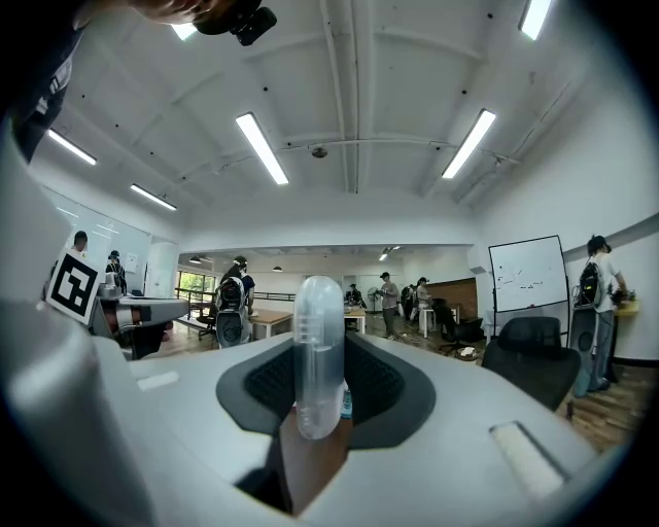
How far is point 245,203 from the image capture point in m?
3.56

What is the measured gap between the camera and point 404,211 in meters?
3.03

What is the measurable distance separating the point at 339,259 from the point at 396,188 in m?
3.11

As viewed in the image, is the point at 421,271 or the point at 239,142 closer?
the point at 239,142

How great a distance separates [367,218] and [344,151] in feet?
4.51

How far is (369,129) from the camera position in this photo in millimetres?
1762

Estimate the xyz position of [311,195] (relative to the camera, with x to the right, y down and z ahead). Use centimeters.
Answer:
(-42.7, -145.3, 336.8)

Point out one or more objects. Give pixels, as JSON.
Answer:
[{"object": "clear plastic case", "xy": [318, 341]}]

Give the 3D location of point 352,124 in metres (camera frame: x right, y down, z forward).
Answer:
(0.327, -1.970, 1.831)

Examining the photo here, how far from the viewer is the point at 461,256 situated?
3325 millimetres

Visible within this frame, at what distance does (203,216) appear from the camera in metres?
3.74

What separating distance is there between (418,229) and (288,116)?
305.1 cm

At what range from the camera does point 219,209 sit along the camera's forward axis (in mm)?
3664

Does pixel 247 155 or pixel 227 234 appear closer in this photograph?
pixel 247 155

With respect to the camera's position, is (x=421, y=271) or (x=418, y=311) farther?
(x=421, y=271)

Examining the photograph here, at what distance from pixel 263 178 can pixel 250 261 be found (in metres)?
3.79

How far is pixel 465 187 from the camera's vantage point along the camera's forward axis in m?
2.42

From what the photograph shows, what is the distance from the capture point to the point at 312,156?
8.148 ft
